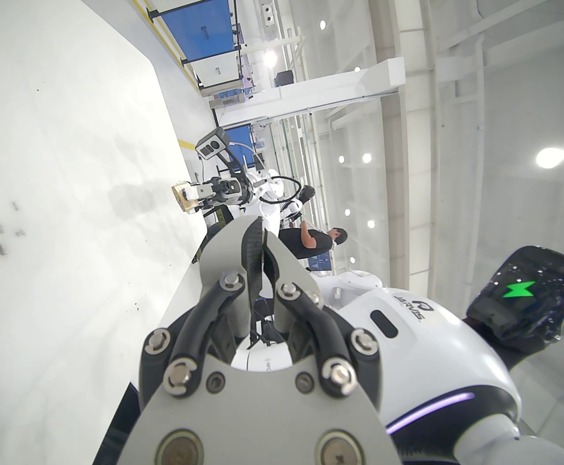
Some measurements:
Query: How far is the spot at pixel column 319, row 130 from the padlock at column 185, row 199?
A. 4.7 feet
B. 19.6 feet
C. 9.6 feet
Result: B
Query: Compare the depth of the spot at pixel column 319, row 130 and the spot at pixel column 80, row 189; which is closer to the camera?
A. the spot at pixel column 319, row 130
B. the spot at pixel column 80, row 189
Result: B
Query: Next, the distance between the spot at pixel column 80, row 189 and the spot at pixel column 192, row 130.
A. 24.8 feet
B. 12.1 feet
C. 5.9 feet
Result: B
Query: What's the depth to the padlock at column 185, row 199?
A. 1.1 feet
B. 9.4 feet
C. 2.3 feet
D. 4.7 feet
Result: A
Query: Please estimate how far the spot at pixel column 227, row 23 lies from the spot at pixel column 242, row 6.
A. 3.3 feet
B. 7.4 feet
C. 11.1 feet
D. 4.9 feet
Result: D
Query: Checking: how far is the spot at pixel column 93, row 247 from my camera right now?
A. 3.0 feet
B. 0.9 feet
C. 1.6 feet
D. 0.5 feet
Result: B
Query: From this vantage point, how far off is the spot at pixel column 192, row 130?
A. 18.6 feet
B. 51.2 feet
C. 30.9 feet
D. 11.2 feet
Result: D
